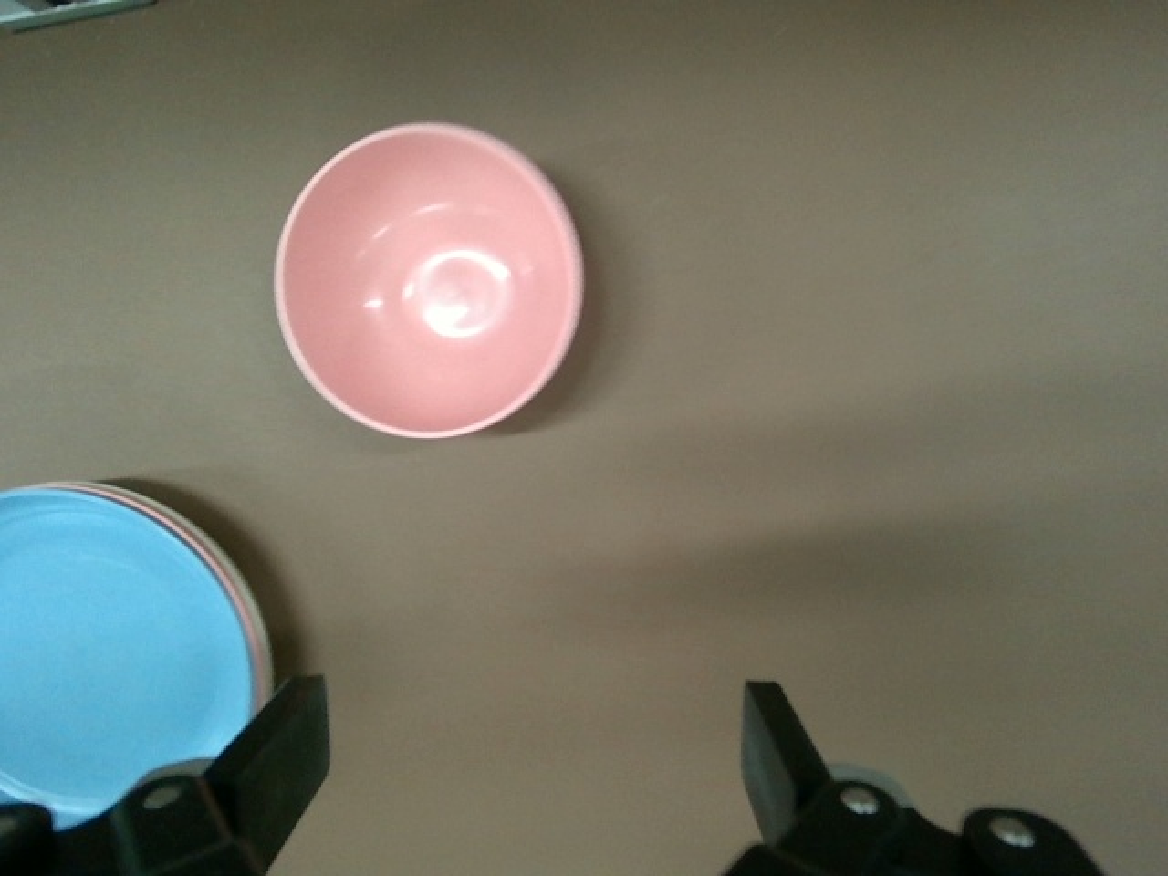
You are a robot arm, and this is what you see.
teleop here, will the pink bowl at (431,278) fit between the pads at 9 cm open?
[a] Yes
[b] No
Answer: [b] No
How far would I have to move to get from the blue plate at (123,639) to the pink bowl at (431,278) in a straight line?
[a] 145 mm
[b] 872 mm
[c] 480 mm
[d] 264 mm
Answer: [d] 264 mm
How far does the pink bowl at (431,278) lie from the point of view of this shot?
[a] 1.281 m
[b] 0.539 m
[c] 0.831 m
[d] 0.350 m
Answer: [d] 0.350 m
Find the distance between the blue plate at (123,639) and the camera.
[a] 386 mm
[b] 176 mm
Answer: [a] 386 mm
